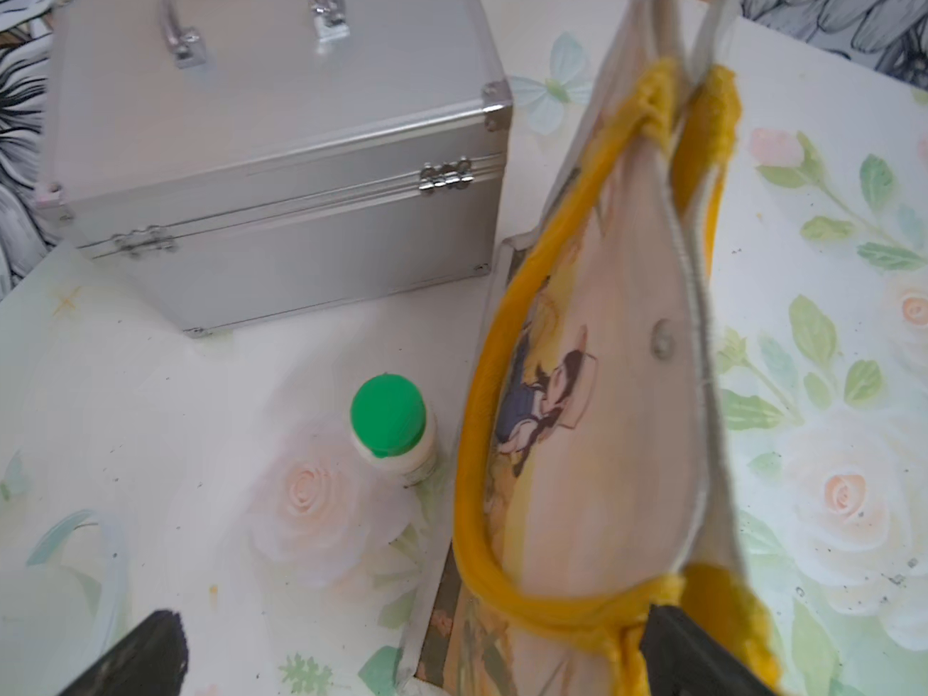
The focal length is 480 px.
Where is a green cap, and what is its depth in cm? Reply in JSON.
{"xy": [388, 416], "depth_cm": 25.1}
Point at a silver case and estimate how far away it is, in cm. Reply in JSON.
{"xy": [231, 180], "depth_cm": 25.4}
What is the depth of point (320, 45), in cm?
26.9
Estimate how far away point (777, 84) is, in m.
0.424
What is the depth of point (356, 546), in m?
0.331
